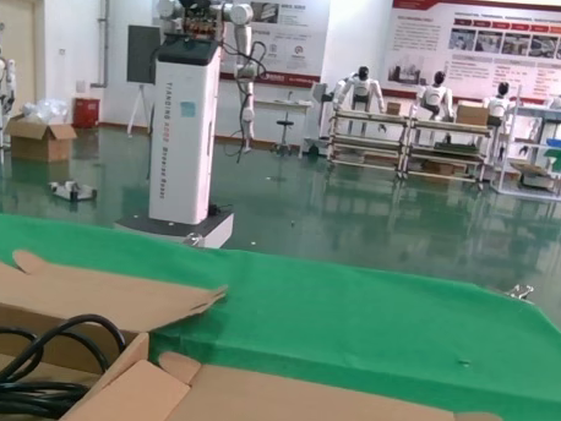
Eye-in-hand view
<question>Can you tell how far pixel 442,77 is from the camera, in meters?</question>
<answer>6.312 meters</answer>
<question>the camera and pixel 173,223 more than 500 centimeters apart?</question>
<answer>no</answer>
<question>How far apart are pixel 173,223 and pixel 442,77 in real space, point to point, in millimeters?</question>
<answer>4868 millimeters</answer>
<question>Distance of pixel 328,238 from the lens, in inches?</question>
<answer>141.8 inches</answer>
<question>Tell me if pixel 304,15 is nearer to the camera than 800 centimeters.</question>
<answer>yes</answer>
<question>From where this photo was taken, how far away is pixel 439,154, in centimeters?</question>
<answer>600.0 centimeters</answer>
